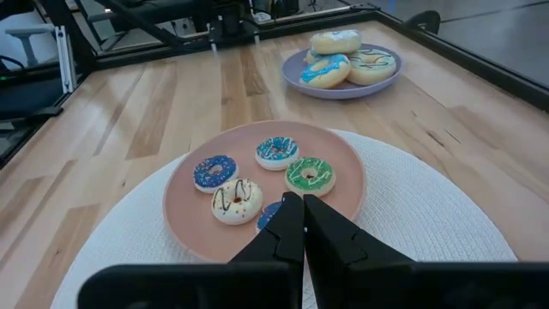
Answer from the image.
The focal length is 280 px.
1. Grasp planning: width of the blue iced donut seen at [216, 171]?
About 1.9 inches across.
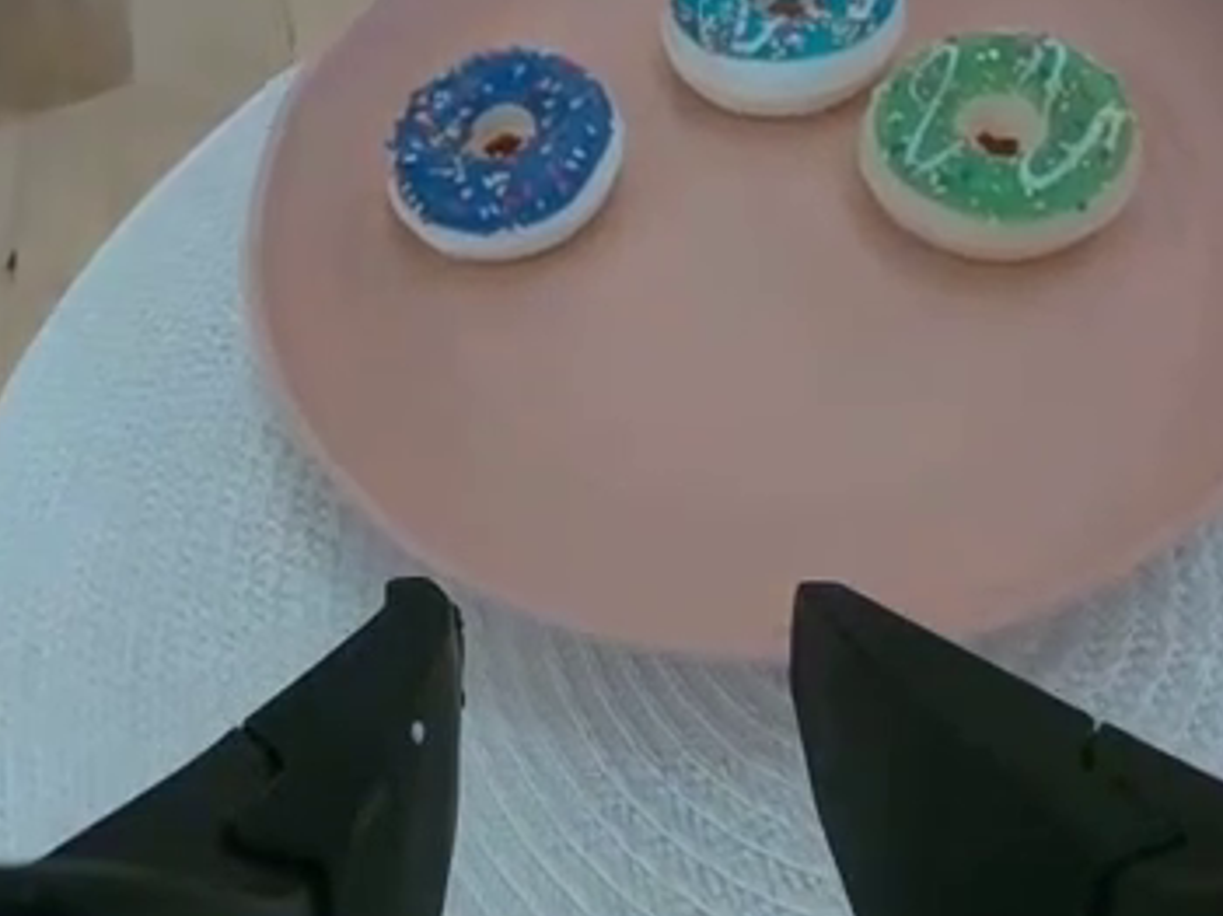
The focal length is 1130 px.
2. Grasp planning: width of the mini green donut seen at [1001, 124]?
About 1.9 inches across.
